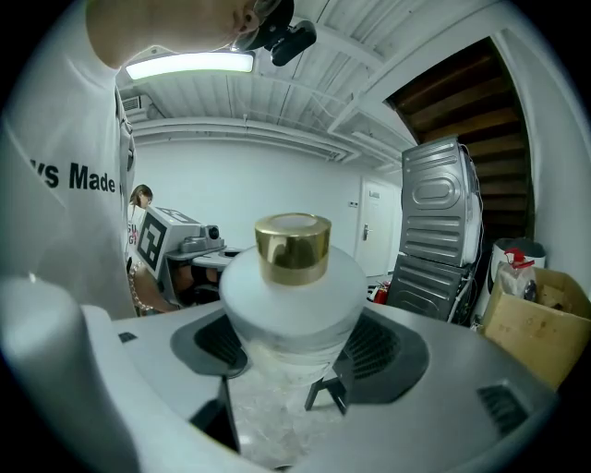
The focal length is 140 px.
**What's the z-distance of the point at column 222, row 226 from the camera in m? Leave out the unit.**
1.92

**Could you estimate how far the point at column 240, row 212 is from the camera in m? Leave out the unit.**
1.97

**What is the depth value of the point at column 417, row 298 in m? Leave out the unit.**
0.75

